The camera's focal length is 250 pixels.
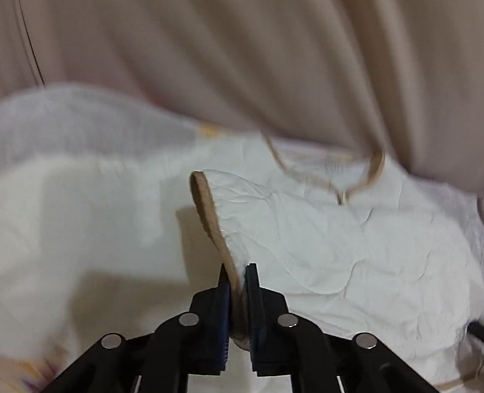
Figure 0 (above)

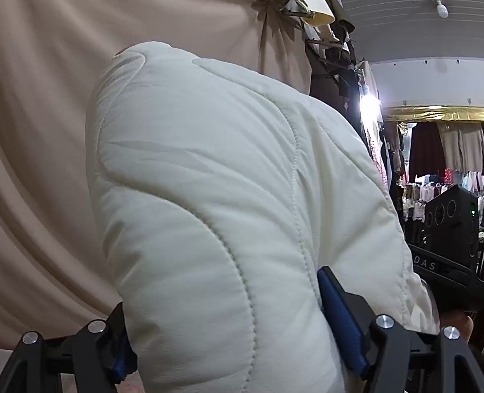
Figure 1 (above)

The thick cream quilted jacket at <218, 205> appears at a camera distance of 81 mm.
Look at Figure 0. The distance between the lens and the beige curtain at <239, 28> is 235 mm.
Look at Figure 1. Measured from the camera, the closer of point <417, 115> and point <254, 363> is point <254, 363>.
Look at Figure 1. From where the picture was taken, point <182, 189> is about 80 mm away.
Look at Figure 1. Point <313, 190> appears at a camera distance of 117 mm.
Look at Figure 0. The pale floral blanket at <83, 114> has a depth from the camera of 251 mm.
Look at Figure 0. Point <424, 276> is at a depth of 253 mm.
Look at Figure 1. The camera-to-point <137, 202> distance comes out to 80 mm.
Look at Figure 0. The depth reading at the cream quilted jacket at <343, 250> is 241 mm.
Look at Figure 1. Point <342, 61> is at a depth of 1066 mm.
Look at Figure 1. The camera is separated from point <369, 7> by 1736 mm.
